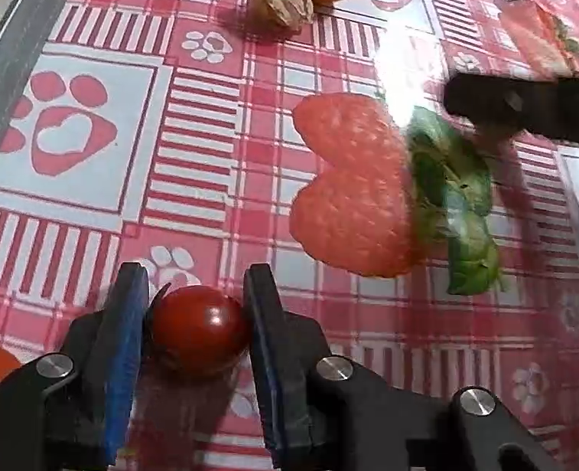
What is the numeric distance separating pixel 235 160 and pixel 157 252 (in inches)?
1.64

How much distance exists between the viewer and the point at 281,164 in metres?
0.159

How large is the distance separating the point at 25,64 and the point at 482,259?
0.179 metres

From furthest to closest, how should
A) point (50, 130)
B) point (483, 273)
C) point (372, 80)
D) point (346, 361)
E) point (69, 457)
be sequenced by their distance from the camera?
point (372, 80), point (483, 273), point (50, 130), point (346, 361), point (69, 457)

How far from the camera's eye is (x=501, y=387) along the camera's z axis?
0.146 metres

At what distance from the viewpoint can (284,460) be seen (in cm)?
7.2

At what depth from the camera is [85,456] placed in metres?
0.066

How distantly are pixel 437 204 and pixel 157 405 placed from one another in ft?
0.384

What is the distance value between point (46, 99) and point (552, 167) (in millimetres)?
220

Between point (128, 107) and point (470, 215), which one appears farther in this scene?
point (470, 215)

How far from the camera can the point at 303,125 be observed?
16.8 centimetres

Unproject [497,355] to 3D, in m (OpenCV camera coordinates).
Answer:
(0.073, 0.043, 0.150)

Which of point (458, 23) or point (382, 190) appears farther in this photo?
point (458, 23)

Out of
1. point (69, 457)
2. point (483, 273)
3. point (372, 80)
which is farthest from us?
point (372, 80)

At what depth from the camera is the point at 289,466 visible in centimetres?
7.3

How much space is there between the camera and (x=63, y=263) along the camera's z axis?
0.124m

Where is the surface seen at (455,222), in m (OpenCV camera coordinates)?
(0.062, -0.003, 0.169)

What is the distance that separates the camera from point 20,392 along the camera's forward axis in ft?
0.222

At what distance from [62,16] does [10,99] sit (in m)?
0.056

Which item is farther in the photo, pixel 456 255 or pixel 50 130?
pixel 456 255

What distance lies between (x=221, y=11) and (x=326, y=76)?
54mm

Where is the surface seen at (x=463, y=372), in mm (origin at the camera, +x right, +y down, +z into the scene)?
(58, 46, 145)

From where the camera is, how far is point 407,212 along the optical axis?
165 mm
